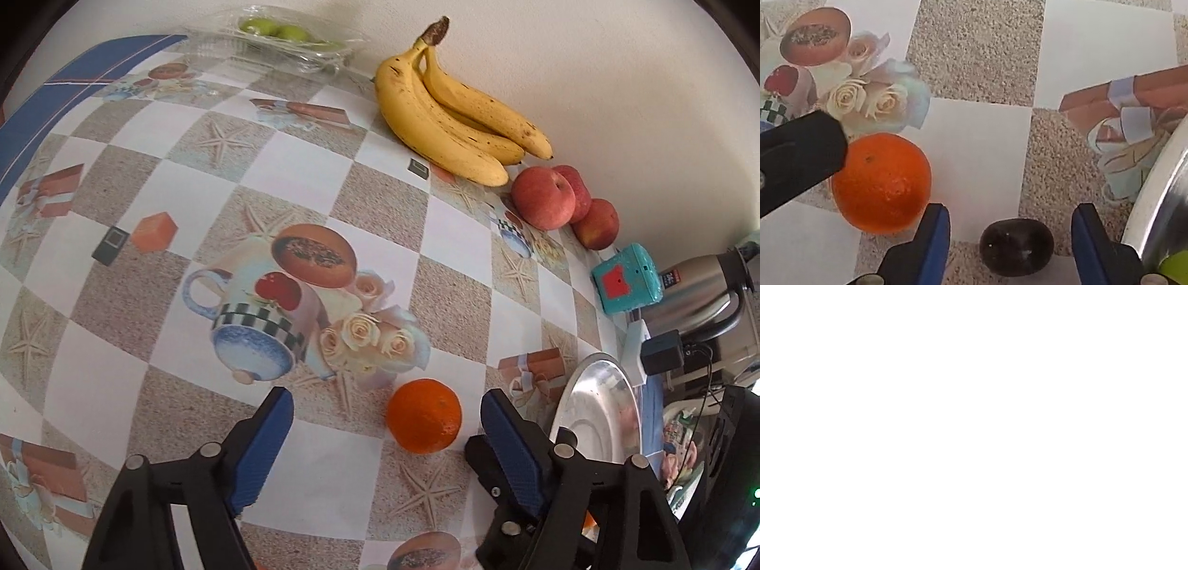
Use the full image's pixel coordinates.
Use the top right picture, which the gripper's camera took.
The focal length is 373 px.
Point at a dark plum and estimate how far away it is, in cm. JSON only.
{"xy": [1016, 246], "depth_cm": 12.2}
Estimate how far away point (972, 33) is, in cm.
18.0
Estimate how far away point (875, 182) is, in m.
0.126
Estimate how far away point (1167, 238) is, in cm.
12.5
